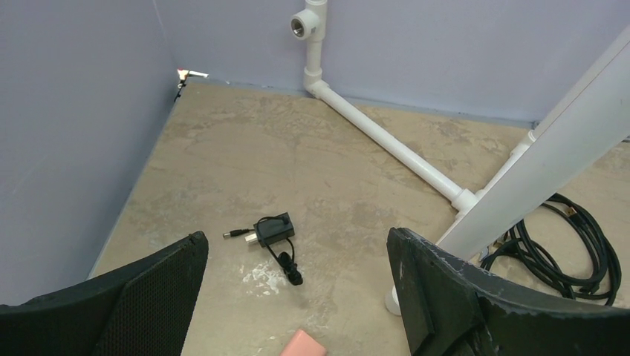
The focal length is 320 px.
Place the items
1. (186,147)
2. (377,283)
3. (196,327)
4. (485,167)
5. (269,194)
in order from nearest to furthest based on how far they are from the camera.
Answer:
(196,327), (377,283), (269,194), (186,147), (485,167)

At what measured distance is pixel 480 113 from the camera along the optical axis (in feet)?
2.088

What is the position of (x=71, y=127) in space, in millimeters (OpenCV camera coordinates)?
(-294, -63, 373)

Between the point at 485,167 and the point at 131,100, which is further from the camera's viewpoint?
the point at 485,167

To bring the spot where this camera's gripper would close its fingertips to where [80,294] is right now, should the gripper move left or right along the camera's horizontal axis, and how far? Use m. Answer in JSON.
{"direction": "left", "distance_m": 0.050}

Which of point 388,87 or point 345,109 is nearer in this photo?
point 345,109

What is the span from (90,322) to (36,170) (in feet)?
1.181

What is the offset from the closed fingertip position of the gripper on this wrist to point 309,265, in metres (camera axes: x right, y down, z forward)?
(-0.006, 0.088, 0.278)

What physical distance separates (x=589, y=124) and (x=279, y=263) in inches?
13.00

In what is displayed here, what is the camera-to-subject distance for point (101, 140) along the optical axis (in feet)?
1.392

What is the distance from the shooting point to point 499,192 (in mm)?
188

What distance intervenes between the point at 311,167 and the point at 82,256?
0.334 m

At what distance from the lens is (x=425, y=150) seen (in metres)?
0.557

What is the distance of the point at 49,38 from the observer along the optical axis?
33.2 centimetres

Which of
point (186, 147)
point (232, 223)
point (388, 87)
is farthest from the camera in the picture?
point (388, 87)

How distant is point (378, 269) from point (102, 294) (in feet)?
1.276

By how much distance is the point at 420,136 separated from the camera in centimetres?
57.4

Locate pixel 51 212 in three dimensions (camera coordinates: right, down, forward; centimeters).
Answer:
(-30.3, 3.6, 35.6)

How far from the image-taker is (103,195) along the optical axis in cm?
43.8

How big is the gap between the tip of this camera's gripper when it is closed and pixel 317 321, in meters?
0.283

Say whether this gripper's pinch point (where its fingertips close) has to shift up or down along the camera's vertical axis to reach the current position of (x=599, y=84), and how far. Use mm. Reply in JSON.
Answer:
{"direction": "up", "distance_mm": 63}

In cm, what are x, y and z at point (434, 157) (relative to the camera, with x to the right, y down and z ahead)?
(19.8, -4.0, 55.0)

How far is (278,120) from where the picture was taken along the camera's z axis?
56.5 centimetres

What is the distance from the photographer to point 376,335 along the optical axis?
38.6 centimetres

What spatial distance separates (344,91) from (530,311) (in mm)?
602

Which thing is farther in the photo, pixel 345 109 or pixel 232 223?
pixel 345 109

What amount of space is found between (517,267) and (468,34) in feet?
1.202
